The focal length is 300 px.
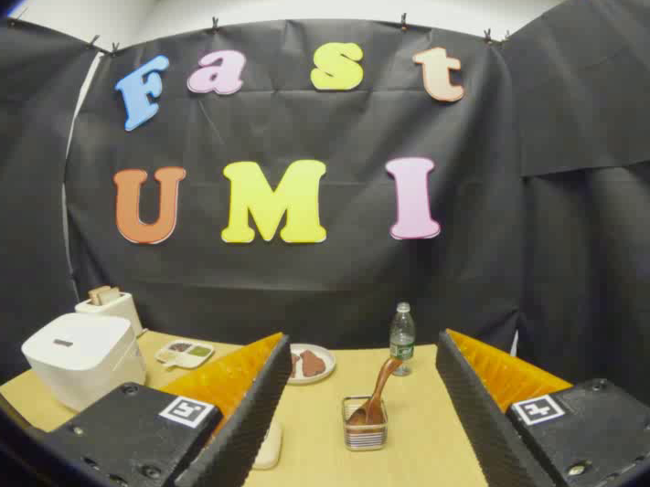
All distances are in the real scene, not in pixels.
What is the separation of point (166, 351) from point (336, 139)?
3.200ft

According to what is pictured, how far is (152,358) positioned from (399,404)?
0.702 metres

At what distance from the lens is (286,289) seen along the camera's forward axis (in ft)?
3.175

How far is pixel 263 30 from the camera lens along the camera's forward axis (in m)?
0.863

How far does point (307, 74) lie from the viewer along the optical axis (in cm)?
91.2

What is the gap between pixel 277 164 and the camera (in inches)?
37.81

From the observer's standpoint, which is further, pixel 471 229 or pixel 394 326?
pixel 471 229

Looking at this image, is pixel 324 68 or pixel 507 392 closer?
pixel 507 392

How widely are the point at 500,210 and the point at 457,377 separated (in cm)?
102.7

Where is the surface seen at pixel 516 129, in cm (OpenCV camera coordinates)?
(74.3, -50.6, 88.9)

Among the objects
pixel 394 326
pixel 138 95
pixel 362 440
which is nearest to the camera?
pixel 362 440

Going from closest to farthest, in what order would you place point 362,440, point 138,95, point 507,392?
point 507,392 < point 362,440 < point 138,95

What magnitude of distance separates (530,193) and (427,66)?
69.4 cm

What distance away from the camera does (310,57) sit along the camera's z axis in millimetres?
897

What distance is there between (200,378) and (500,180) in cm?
112.1

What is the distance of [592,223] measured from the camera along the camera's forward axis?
59.5 cm

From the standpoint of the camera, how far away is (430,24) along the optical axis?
891mm

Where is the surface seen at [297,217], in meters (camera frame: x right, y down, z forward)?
(-0.092, -0.096, 0.971)

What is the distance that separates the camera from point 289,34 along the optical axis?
34.40 inches

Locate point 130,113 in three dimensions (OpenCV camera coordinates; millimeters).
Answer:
(-812, -559, 871)

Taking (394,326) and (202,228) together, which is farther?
(202,228)

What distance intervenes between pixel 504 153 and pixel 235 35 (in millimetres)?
1215

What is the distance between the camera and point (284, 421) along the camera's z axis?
0.506 metres
